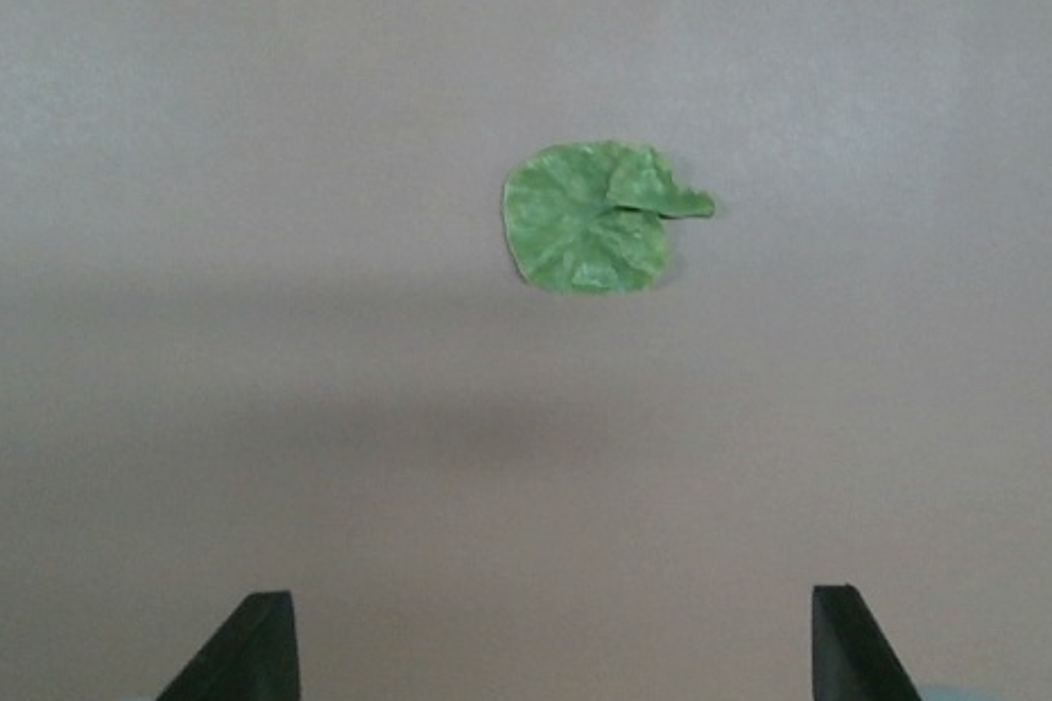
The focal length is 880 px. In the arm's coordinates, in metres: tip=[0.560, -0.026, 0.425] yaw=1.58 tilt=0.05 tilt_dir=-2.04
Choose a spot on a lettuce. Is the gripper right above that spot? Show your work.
Lettuce: pixel (593, 215)
Spot straight below the gripper: (618, 311)
Gap right in the picture: about -0.015 m
Gap up in the picture: about 0.063 m
Picture right, in the arm's axes = (cos(yaw), sin(yaw)) = (cos(1.58), sin(1.58)) = (-0.009, 1.000)
Picture up, in the arm's axes = (-sin(yaw), cos(yaw)) = (-1.000, -0.009)
Move = gap right * picture right + gap up * picture up = -0.015 * (-0.009, 1.000) + 0.063 * (-1.000, -0.009) = (-0.063, -0.016) m
Target = tip + move = (0.560, -0.026) + (-0.063, -0.016) = (0.497, -0.042) m
Distance to move = sqrt((-0.063)^2 + (-0.016)^2) = 0.065 m
Lined up (within 0.02 m)? 0.065 >= 0.02, so no
